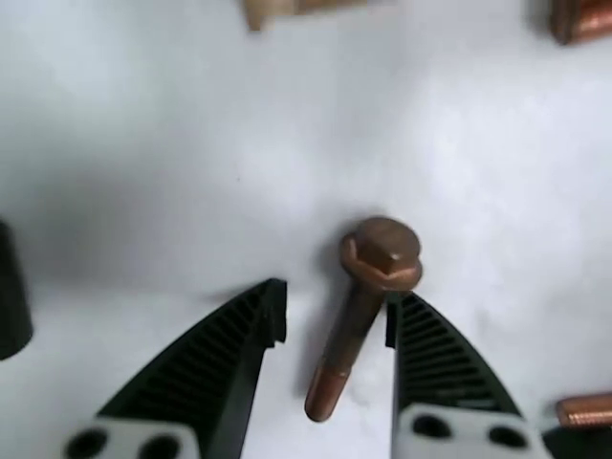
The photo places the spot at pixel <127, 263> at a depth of 11.7 cm.
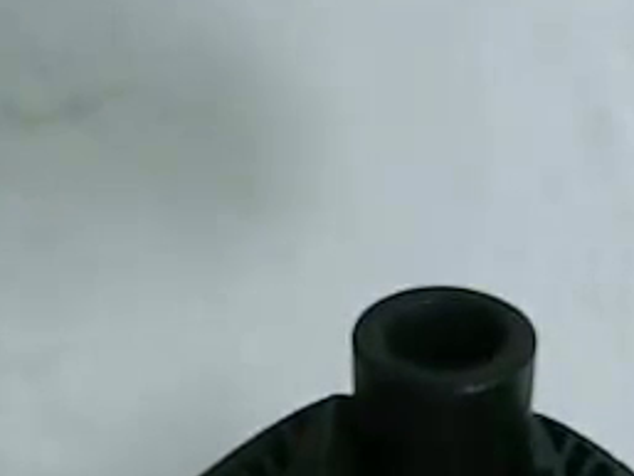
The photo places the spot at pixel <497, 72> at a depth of 17.9 cm.
